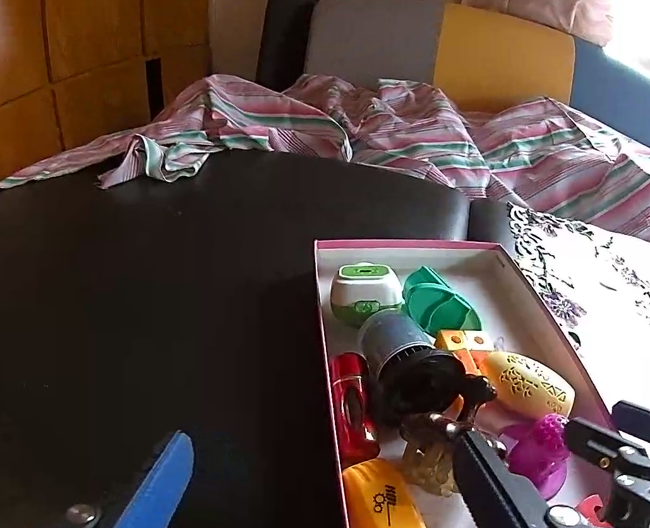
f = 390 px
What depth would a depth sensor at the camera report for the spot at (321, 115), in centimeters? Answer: I'd say 68.5 centimetres.
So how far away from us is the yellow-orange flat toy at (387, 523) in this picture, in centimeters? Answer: Around 14.8 centimetres.
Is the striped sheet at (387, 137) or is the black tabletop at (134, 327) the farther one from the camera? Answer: I think the striped sheet.
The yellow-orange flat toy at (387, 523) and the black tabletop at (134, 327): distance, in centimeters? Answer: Approximately 25.2 centimetres.
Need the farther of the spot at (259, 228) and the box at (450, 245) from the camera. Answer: Farther: the spot at (259, 228)
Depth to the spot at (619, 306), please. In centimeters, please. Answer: About 35.8 centimetres.
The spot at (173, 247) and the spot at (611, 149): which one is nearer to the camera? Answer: The spot at (173, 247) sits closer.
